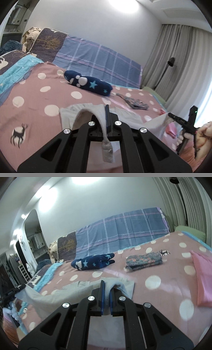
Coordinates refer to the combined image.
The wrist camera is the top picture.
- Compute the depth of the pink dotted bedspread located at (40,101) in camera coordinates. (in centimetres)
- 29.1 cm
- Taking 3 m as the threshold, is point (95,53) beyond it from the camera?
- no
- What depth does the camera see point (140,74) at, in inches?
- 59.6 in
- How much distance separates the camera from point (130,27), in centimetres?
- 126.5 cm
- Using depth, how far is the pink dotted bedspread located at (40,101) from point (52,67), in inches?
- 17.9 in
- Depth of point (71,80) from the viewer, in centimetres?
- 56.7 cm
